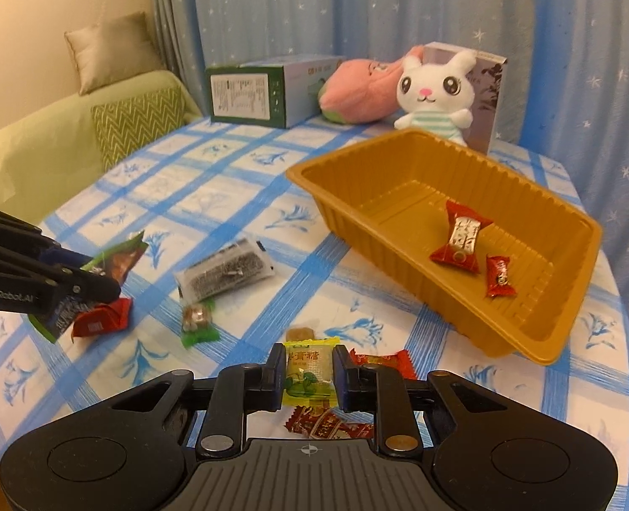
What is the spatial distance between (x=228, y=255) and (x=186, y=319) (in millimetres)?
70

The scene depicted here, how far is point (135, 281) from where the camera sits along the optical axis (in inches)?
11.18

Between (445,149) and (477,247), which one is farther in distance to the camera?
(445,149)

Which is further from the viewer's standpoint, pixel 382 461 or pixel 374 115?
pixel 374 115

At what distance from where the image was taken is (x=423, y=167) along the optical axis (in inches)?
15.04

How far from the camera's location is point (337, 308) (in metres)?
0.26

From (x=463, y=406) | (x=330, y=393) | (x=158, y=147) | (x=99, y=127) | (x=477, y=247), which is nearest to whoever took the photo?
(x=463, y=406)

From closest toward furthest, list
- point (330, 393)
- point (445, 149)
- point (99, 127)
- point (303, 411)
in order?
point (330, 393), point (303, 411), point (445, 149), point (99, 127)

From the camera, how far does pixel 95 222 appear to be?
370mm

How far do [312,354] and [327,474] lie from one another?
0.08 m

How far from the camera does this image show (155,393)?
74mm

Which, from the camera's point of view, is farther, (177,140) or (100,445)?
(177,140)

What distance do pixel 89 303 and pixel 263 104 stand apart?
0.50 metres

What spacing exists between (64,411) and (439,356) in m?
0.31

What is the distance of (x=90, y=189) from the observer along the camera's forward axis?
44.8 centimetres

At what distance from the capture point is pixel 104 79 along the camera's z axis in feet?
3.33

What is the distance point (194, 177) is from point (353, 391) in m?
0.43

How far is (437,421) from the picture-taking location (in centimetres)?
7.1

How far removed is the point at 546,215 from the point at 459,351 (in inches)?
7.48

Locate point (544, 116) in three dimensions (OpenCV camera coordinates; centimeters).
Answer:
(50.7, -31.6, 51.0)

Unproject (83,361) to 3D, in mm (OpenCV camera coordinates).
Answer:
(-204, 89, 211)

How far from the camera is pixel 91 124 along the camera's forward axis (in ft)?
3.23

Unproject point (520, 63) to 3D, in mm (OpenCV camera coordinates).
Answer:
(428, -409, 460)
